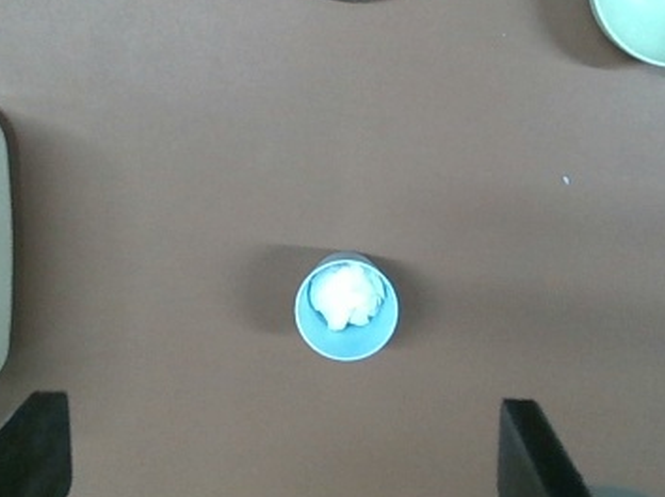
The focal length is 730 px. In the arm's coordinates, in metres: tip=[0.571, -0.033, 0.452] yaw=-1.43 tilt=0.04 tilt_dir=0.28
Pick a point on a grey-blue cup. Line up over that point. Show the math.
Grey-blue cup: at (347, 311)
Where the gripper would land: (324, 208)
Error right in the image ≈ 0.018 m
Error up in the image ≈ -0.079 m
Image right, in the arm's axes = (cos(yaw), sin(yaw)) = (cos(-1.43), sin(-1.43)) = (0.140, -0.990)
Image up, in the arm's axes = (-sin(yaw), cos(yaw)) = (0.990, 0.140)
Move = error right × image right + error up × image up = 0.018 × (0.140, -0.990) + (-0.079) × (0.990, 0.140) = (-0.076, -0.029) m
Target = tip + move = (0.571, -0.033) + (-0.076, -0.029) = (0.495, -0.062) m
Length of the move = √((-0.076)² + (-0.029)²) = 0.081 m
Lined up before the move (within 0.02 m)? 0.081 ≥ 0.02, so no
